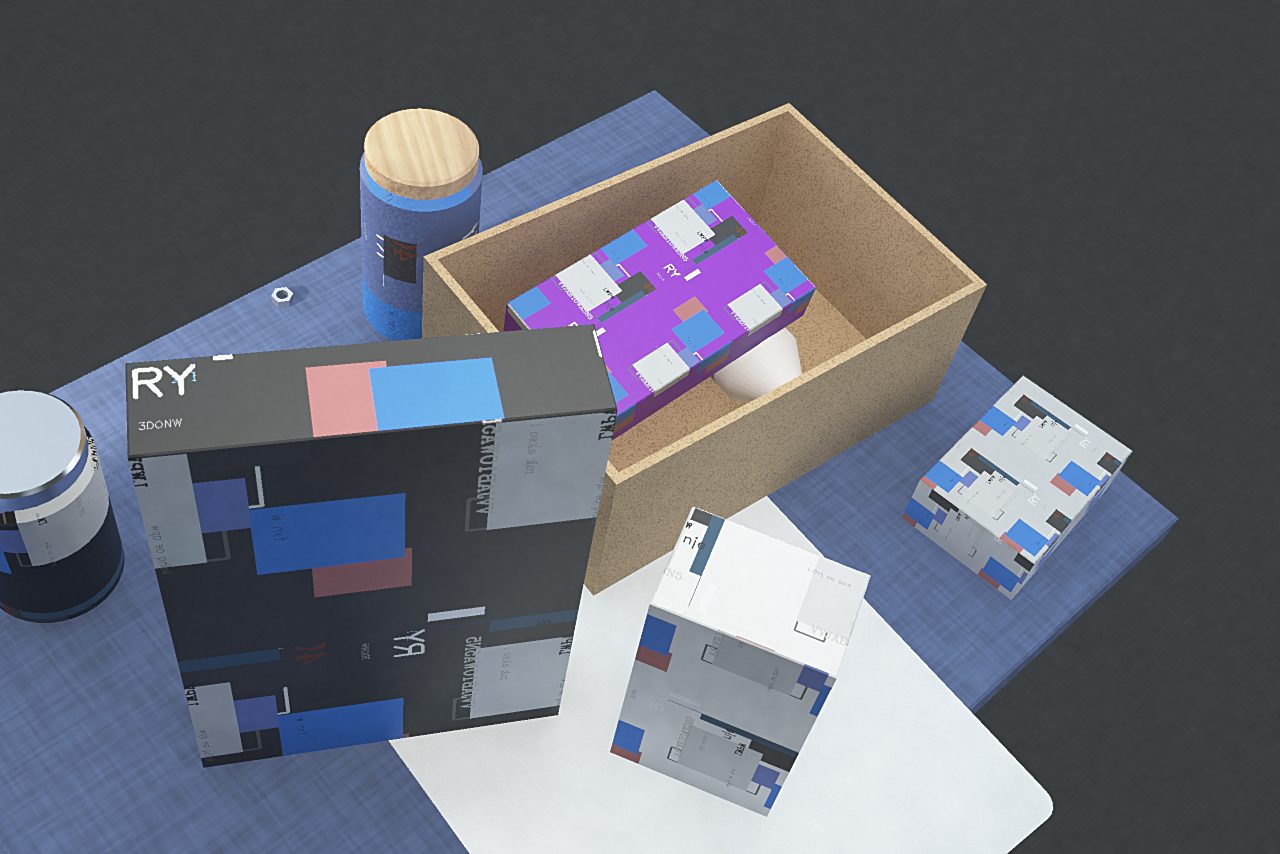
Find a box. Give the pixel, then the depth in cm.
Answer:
(371,531), 65.5 cm

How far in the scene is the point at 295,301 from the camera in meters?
1.016

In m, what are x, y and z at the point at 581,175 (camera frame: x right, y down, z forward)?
(-0.045, -0.195, 1.132)

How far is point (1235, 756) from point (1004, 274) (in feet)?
2.397

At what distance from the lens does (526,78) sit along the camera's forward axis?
216.0cm

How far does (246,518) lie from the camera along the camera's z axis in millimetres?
626

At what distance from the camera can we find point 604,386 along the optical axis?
0.629m

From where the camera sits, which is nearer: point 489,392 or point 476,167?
point 489,392

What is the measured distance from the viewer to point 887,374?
948mm

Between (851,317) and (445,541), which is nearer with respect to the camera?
(445,541)

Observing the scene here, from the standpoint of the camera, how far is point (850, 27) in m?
2.341

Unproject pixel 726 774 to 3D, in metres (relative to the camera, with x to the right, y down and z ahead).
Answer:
(0.048, 0.192, 0.810)

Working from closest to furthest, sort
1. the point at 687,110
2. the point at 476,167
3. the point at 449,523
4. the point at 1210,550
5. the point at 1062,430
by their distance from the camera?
the point at 449,523, the point at 476,167, the point at 1062,430, the point at 1210,550, the point at 687,110

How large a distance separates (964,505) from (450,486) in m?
0.408

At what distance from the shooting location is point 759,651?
705mm

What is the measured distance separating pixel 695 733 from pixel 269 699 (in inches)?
8.87

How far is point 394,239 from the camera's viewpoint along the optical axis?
3.023 ft

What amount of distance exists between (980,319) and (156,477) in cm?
154.8
